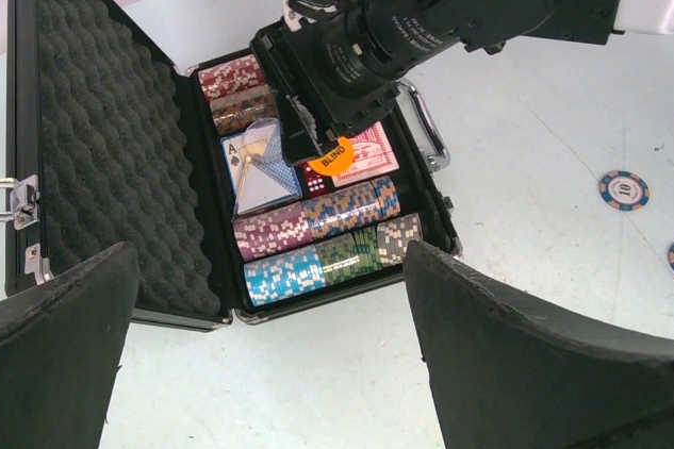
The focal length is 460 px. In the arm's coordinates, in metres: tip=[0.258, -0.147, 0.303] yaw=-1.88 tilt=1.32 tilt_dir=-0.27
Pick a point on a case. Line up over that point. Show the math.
Case: pixel (51, 35)
Spot straight below the gripper: (325, 352)
Offset right in the picture ≈ -0.169 m
Offset up in the picture ≈ 0.193 m
Picture right, in the arm's axes = (cos(yaw), sin(yaw)) = (cos(-1.88), sin(-1.88)) = (-0.304, -0.953)
Picture up, in the arm's axes = (-sin(yaw), cos(yaw)) = (0.953, -0.304)
Move = offset right × picture right + offset up × picture up = -0.169 × (-0.304, -0.953) + 0.193 × (0.953, -0.304) = (0.235, 0.102) m
Goal = tip + move = (0.258, -0.147) + (0.235, 0.102) = (0.493, -0.045) m
Distance to move = √(0.235² + 0.102²) = 0.256 m
Already lined up (within 0.02 m)? 0.256 ≥ 0.02, so no
